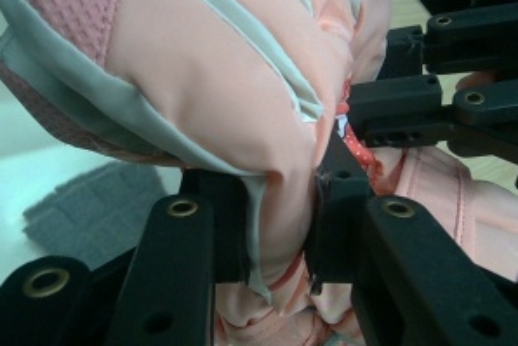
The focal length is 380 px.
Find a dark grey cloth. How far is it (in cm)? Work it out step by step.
Position in the image: (91, 209)
Edge pixels: (40, 247), (160, 181)
Apparent size = √((160 - 40)² + (247 - 181)²) = 137 px
Actual size ≈ 9.5 cm
Distance = focal length · actual size / apparent size = 380 · 9.5 / 137 = 26.4 cm
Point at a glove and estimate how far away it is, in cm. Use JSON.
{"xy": [212, 75], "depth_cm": 7.3}
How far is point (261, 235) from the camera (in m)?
0.09
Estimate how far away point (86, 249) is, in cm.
25.3
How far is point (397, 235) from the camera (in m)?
0.07
